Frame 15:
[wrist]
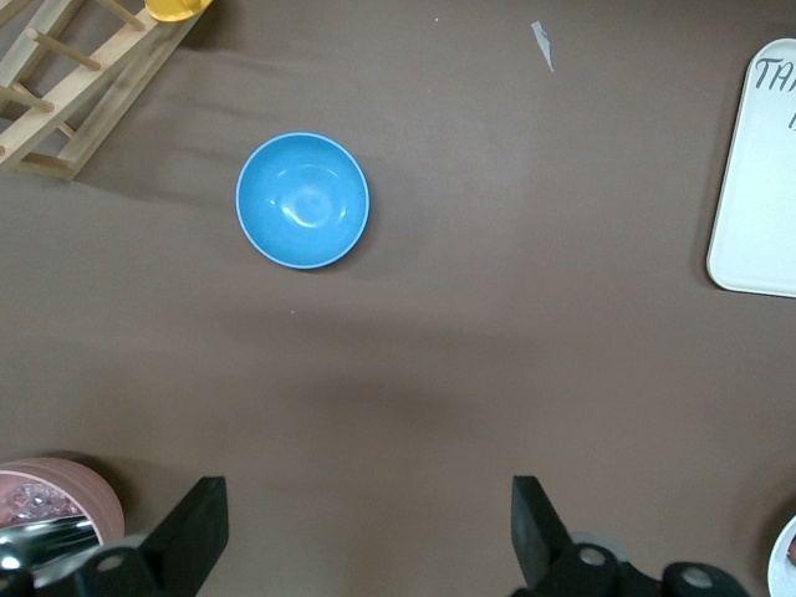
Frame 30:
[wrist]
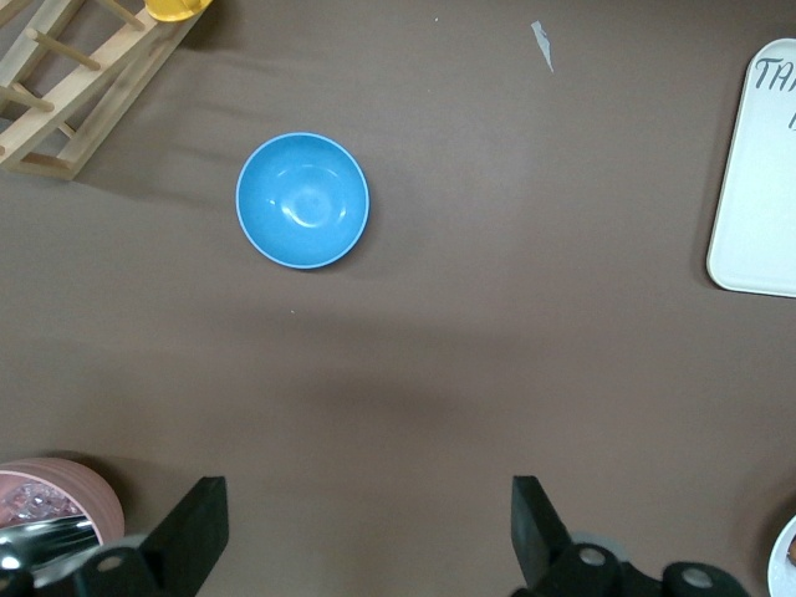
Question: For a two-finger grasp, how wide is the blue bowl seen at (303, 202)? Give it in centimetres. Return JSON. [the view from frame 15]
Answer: {"result_cm": 13.6}

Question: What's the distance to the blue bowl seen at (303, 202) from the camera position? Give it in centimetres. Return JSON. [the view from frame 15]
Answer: {"result_cm": 52.4}

